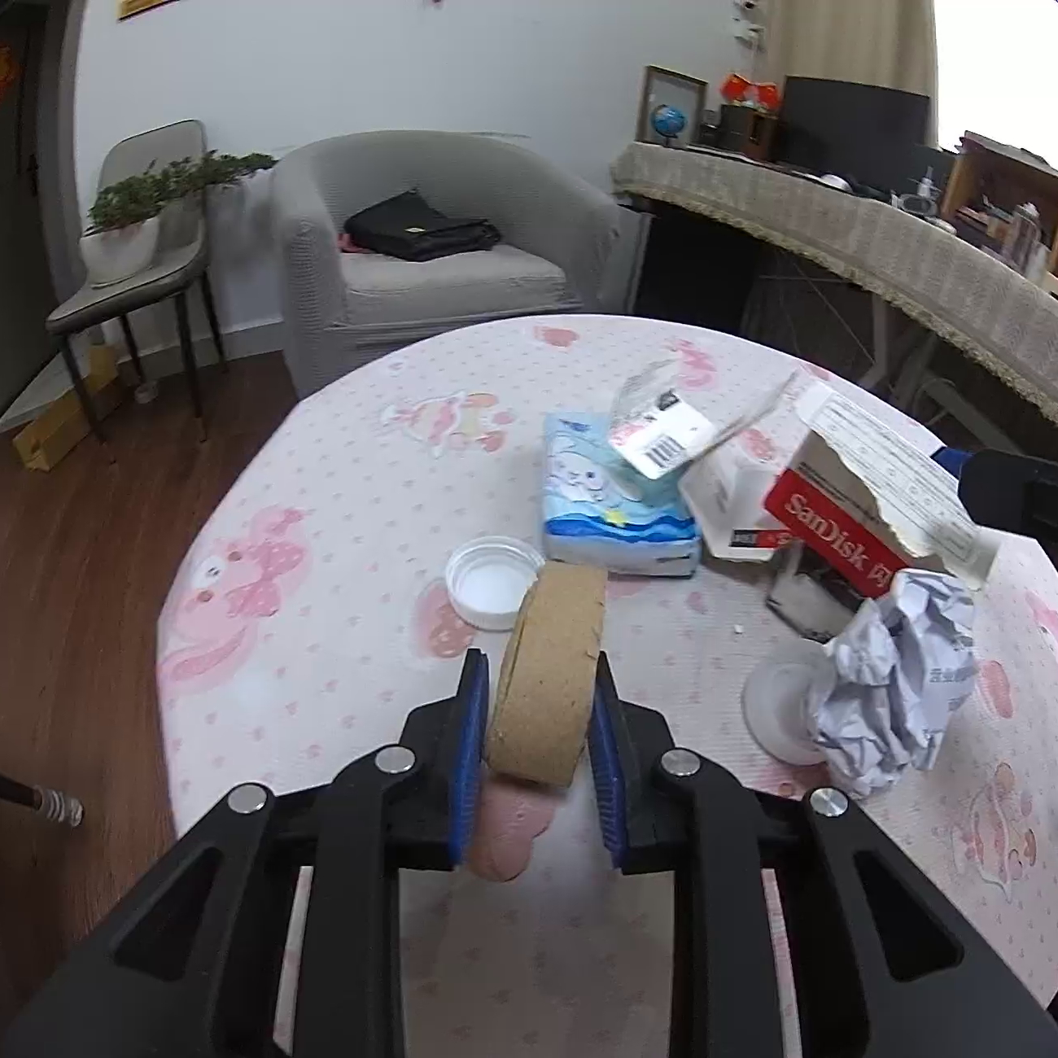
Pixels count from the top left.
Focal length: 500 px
Not the length, the width: how wide is the brown tape roll? Report lengths in mm. Leave out the unit. -> 20
